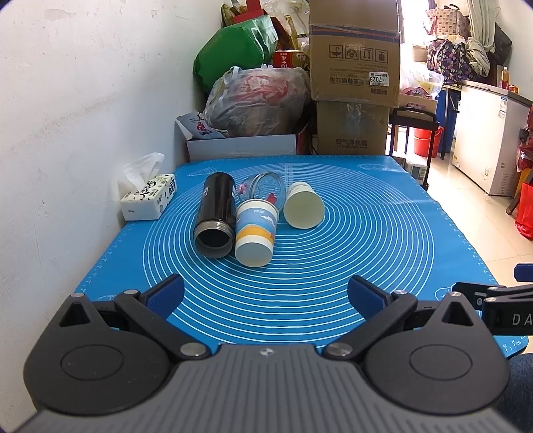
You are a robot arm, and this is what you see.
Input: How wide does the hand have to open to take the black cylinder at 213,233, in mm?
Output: 57 mm.
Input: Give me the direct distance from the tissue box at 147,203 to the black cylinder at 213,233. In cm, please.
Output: 19.8 cm.
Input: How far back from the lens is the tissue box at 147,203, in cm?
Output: 45.4 cm.
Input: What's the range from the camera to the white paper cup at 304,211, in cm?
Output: 40.2 cm.
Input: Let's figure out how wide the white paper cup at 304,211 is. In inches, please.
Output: 2.7 in.
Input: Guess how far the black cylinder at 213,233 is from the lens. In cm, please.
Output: 35.4 cm.
